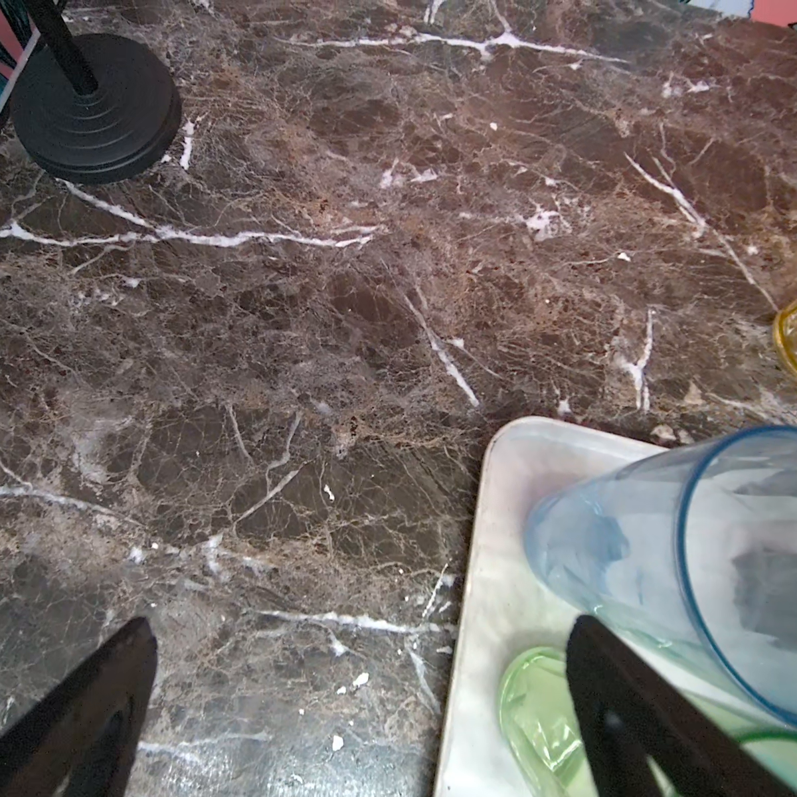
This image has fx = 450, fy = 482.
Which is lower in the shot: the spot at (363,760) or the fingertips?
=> the spot at (363,760)
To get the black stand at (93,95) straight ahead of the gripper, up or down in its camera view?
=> up
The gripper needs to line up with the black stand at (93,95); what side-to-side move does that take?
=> left 182 millimeters
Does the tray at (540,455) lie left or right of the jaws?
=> right
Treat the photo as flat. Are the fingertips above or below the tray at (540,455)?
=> below
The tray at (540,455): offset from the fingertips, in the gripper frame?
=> right 114 millimeters, then down 74 millimeters, then forward 169 millimeters
